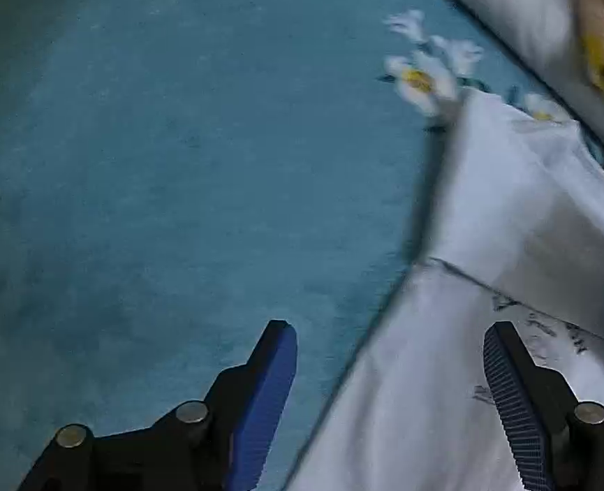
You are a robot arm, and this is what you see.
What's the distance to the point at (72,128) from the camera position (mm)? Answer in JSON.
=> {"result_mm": 243}
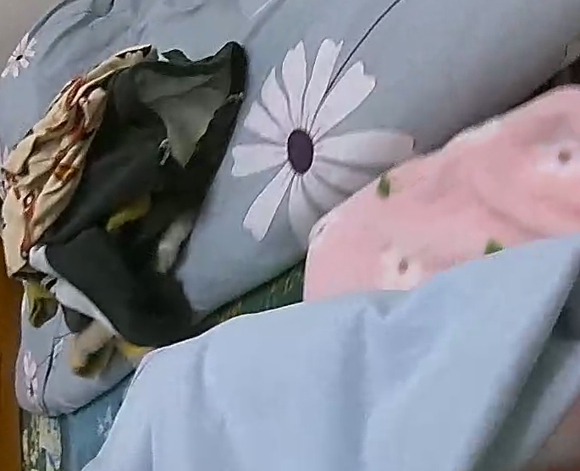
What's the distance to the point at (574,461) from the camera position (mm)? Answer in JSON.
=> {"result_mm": 165}
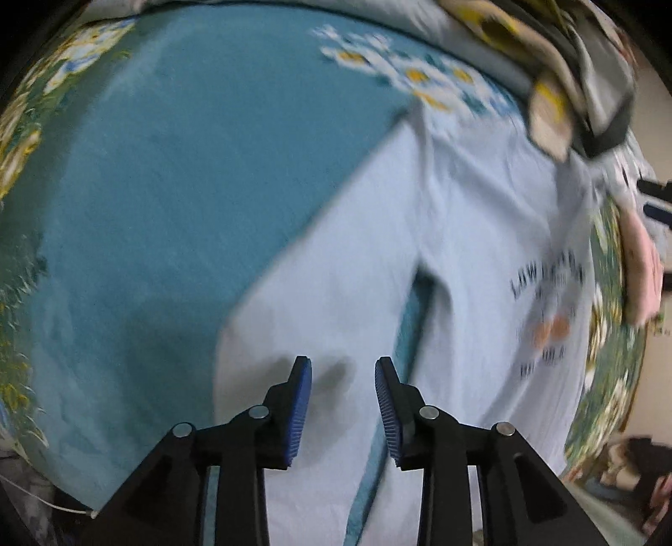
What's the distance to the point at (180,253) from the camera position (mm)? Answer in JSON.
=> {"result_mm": 136}
